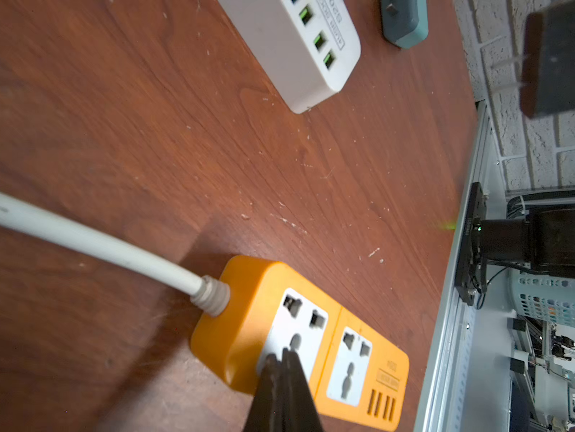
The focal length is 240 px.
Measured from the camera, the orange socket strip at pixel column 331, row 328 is 111 millimeters away.
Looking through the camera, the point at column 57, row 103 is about 77 millimeters away.
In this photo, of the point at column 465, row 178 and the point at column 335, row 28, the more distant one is the point at column 465, row 178.
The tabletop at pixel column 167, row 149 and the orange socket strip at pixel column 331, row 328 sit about 102 millimeters from each other.
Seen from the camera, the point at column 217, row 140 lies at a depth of 113 millimeters.
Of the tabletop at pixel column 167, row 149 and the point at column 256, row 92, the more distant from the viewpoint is the point at column 256, row 92.
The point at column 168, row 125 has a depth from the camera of 99 millimeters.
